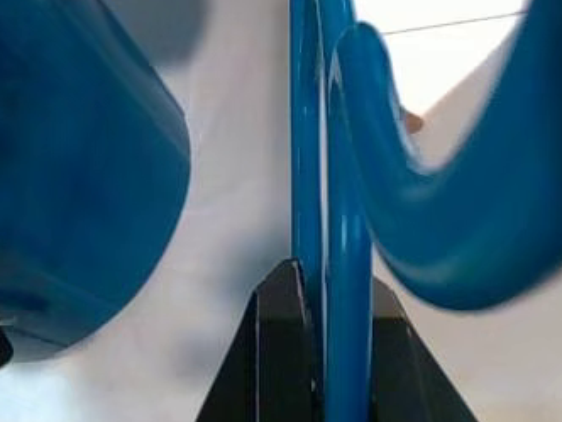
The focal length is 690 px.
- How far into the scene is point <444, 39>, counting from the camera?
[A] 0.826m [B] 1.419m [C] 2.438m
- A
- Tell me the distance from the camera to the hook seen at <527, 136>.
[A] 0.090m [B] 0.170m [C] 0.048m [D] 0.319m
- C
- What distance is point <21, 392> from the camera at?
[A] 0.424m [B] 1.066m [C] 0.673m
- A
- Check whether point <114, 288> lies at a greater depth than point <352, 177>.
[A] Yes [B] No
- A
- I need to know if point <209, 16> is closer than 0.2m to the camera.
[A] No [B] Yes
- A
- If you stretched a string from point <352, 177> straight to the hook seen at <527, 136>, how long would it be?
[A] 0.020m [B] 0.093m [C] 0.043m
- A
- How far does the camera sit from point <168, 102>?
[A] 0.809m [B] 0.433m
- B
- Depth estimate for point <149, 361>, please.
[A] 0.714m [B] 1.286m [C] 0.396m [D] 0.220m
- C
